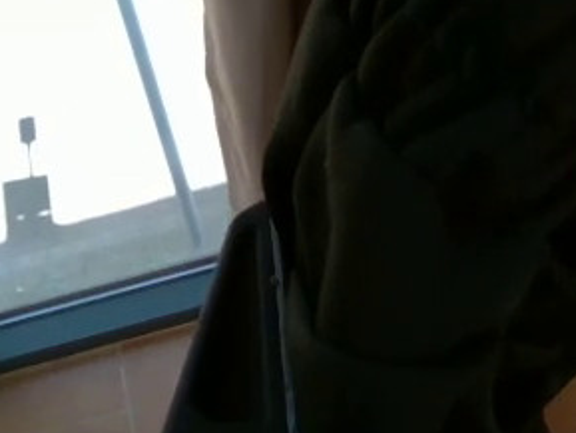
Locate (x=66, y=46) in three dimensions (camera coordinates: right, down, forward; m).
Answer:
(-0.265, -0.203, 0.779)

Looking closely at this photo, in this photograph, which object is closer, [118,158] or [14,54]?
[14,54]

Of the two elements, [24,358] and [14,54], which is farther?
[24,358]

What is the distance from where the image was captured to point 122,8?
2.512 feet

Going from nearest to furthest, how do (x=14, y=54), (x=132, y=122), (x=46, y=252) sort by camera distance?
(x=14, y=54)
(x=132, y=122)
(x=46, y=252)

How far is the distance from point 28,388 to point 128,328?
224mm

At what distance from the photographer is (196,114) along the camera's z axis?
3.150 ft

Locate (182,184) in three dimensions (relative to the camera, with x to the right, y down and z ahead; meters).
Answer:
(-0.175, -0.052, 1.080)

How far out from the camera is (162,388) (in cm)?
118.6

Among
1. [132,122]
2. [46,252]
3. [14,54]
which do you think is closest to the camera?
[14,54]

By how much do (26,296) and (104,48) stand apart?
0.58m

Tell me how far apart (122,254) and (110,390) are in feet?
0.84

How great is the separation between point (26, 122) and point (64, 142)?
69 mm

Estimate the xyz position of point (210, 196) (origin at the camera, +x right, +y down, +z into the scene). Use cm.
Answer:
(-13.4, -3.4, 112.8)

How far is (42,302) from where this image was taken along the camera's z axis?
3.977 feet

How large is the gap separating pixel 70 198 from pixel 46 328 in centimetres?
32.4

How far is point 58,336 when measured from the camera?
1.18 metres

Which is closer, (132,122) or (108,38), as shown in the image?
(108,38)

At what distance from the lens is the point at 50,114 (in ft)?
2.81

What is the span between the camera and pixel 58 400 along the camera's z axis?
46.37 inches

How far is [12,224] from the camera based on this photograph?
1008 millimetres

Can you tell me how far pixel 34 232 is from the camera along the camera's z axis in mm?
1047

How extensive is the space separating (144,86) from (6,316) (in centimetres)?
59.6
